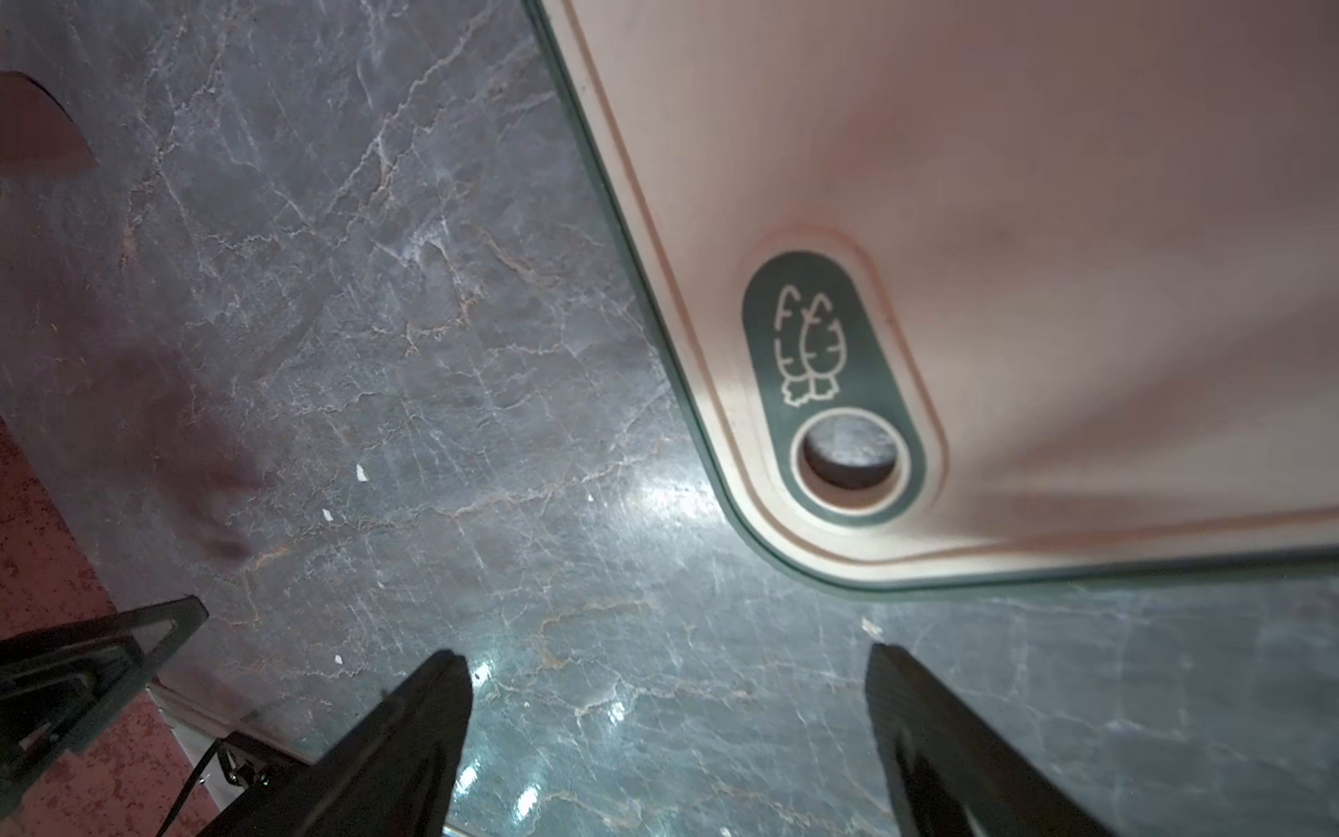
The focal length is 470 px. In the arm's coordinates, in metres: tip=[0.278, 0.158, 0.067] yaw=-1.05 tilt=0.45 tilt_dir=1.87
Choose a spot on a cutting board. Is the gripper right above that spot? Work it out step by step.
Cutting board: pixel (978, 231)
Spot straight below the gripper: (739, 537)
Offset right in the image ≈ 0.044 m
Offset up in the image ≈ 0.080 m
Image right, in the arm's axes = (cos(yaw), sin(yaw)) = (cos(-1.05), sin(-1.05)) = (0.498, -0.867)
Image up, in the arm's axes = (-sin(yaw), cos(yaw)) = (0.867, 0.498)
Move = offset right × image right + offset up × image up = 0.044 × (0.498, -0.867) + 0.080 × (0.867, 0.498) = (0.091, 0.002) m
Goal = tip + move = (0.278, 0.158) + (0.091, 0.002) = (0.369, 0.160) m
Distance to move = √(0.091² + 0.002²) = 0.091 m
Lined up (within 0.02 m)? 0.091 ≥ 0.02, so no
